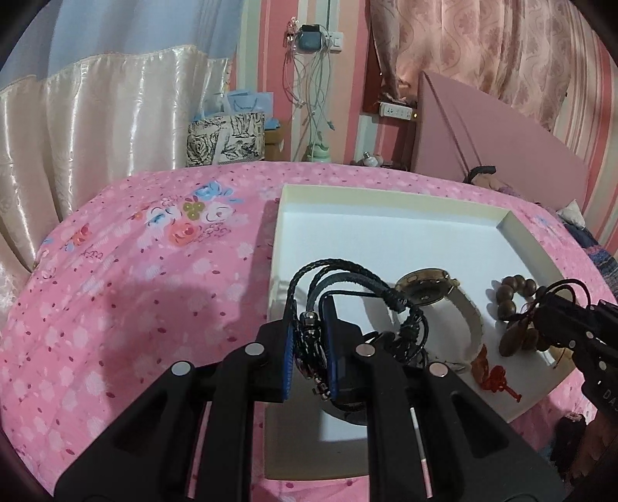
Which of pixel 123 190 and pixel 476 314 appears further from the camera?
pixel 123 190

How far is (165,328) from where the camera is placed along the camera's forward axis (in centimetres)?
13.8

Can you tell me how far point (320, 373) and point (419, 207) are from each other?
0.230m

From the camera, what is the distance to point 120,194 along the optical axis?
10.63 inches

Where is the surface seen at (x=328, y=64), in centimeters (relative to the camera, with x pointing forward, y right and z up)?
(75.6, 8.2, 72.4)

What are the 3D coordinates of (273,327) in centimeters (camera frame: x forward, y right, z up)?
(9.6, -1.5, -3.4)

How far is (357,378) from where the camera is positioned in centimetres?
6.8

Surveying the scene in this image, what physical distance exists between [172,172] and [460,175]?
1.112 meters

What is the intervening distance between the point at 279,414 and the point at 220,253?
0.140 metres

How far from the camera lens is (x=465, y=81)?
0.732m

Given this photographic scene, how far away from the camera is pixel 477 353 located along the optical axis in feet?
0.368

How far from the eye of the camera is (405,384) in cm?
5.9

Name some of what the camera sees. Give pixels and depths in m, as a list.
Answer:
- white tray (388, 195): 0.249 m

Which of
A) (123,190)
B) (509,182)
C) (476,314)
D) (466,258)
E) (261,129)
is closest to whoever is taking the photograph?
(476,314)

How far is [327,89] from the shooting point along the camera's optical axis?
82.8 centimetres

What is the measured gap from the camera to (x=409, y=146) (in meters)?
0.936

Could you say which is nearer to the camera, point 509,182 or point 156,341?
point 156,341

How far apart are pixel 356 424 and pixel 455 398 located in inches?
3.13
